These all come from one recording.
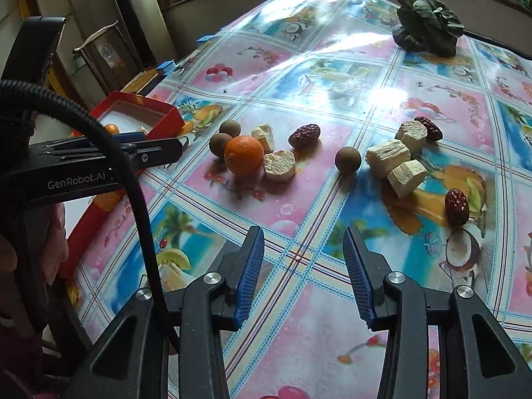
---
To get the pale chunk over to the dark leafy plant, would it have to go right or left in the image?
Right.

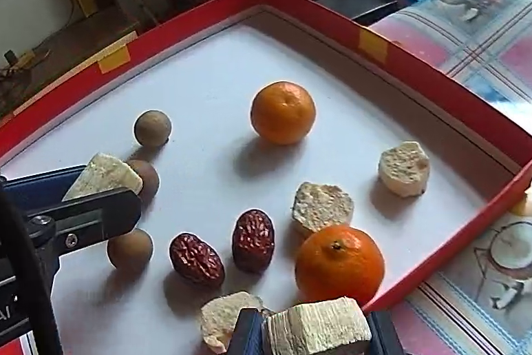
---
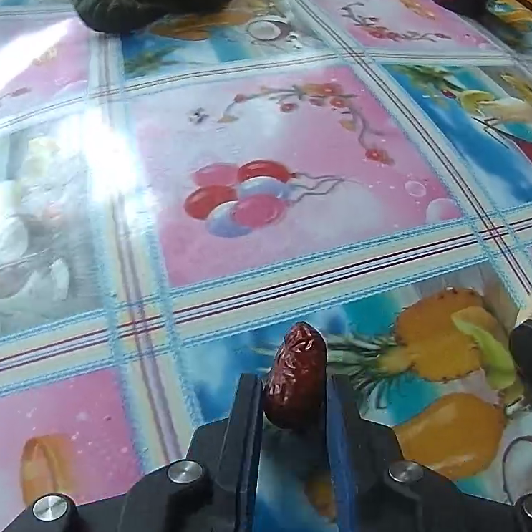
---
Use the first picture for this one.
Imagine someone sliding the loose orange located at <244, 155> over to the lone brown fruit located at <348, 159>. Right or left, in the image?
Right.

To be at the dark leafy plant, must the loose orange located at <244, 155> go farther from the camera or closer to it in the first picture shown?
Farther.

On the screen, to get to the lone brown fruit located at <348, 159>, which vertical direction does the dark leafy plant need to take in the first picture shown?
Down.

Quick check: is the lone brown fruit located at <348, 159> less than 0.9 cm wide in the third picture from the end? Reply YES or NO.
NO.

